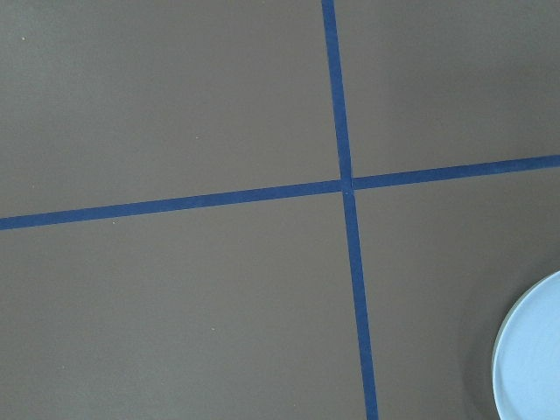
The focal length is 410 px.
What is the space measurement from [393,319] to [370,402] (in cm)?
7.5

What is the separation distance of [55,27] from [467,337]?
17.33 inches

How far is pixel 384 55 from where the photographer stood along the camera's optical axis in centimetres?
34.4

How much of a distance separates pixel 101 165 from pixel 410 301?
28.8 centimetres

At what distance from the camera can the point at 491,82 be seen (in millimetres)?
342

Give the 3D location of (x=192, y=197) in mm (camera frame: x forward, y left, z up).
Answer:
(353, 74, 18)

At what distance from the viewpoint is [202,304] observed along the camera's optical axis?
356 mm

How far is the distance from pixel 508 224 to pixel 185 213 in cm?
27.3

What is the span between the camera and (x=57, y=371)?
1.190 ft

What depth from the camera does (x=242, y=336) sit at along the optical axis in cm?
35.6

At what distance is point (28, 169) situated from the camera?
1.174ft

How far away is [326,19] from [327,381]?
0.31 m

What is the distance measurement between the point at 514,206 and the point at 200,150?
26.8 centimetres

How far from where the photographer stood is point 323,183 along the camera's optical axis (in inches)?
13.75

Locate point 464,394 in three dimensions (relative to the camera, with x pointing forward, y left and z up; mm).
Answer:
(351, -157, -151)

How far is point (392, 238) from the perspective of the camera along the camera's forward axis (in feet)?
1.14

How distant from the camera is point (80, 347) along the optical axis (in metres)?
0.36

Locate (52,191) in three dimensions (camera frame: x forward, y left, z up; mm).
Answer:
(357, 197, 23)
